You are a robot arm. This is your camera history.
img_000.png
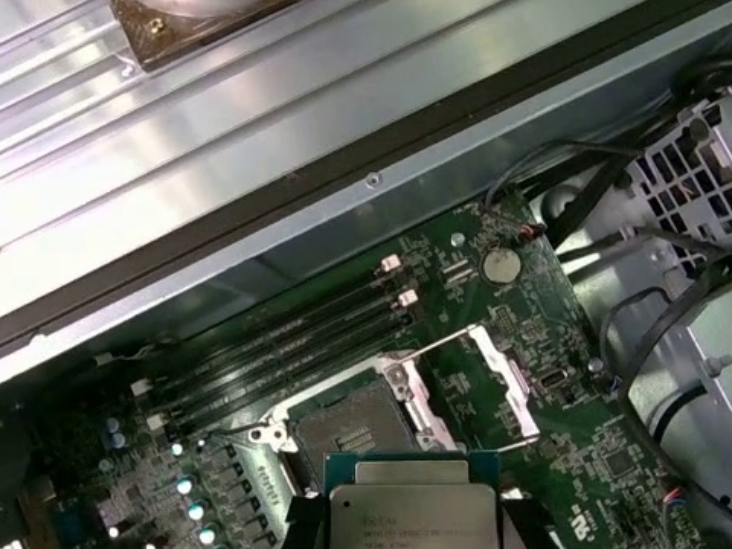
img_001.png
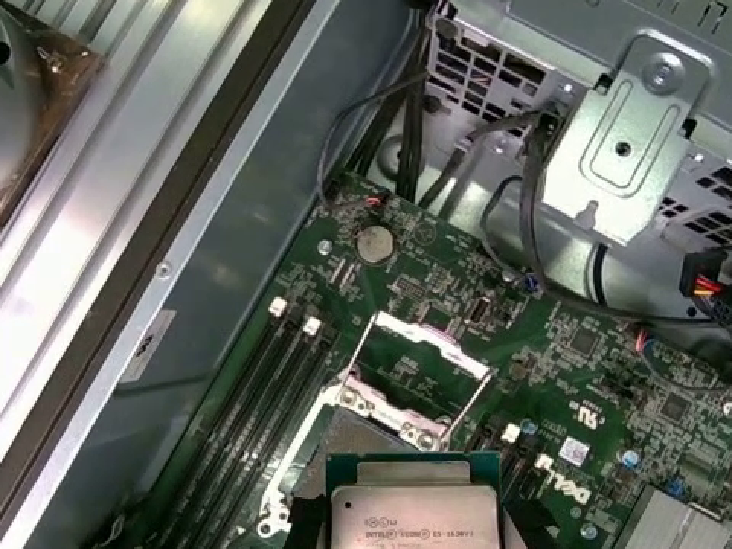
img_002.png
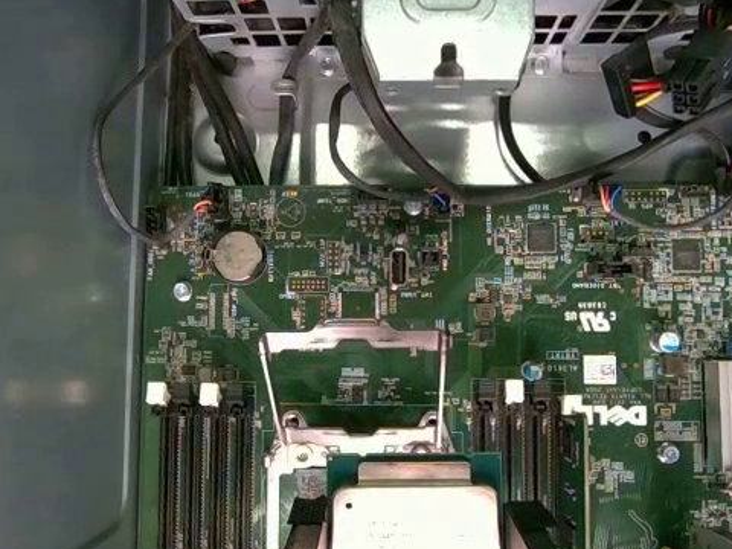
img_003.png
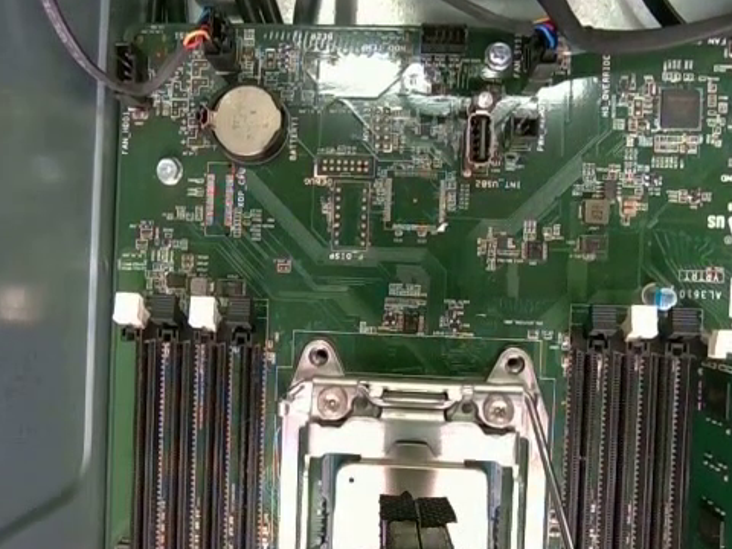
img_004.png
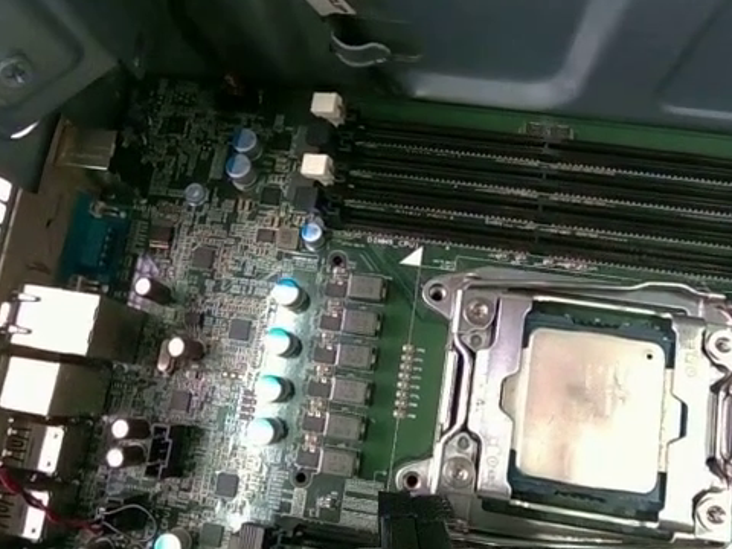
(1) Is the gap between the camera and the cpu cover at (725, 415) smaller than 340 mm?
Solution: yes
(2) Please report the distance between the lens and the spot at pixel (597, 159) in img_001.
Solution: about 245 mm
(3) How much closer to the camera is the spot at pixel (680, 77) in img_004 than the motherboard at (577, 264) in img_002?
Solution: 75 mm
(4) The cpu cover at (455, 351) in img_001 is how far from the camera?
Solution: about 320 mm
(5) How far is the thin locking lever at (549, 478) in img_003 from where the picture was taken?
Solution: about 167 mm
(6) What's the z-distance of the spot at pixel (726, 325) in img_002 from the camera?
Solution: about 235 mm
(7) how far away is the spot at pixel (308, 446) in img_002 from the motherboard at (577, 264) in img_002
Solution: about 129 mm
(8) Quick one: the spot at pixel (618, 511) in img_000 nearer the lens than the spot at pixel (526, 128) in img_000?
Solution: no
